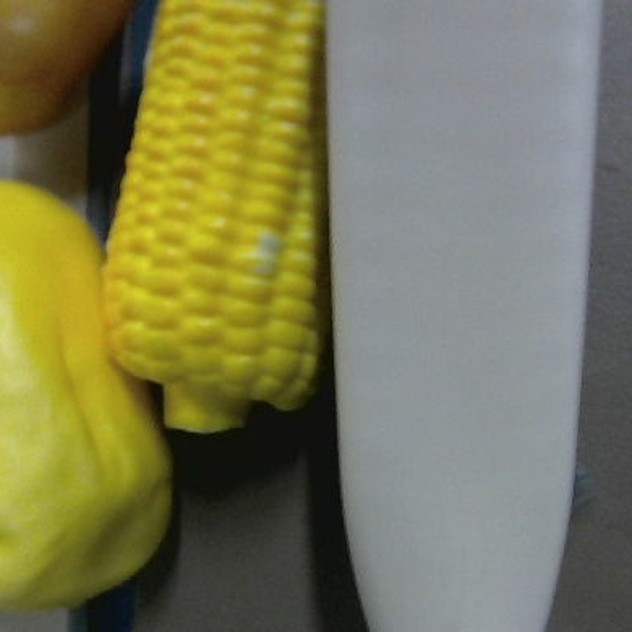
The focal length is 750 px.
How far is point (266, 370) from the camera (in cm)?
14.0
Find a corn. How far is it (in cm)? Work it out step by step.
Position in the image: (213, 279)
Endpoints: (115, 217), (319, 214)
Apparent size = sqrt((319 - 115)**2 + (217 - 214)**2) = 204 px
Physical size ~ 4.0 cm
Depth = focal length * physical size / apparent size = 750 * 4.0 / 204 = 14.7 cm
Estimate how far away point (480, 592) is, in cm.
11.6
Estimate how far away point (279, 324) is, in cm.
13.8
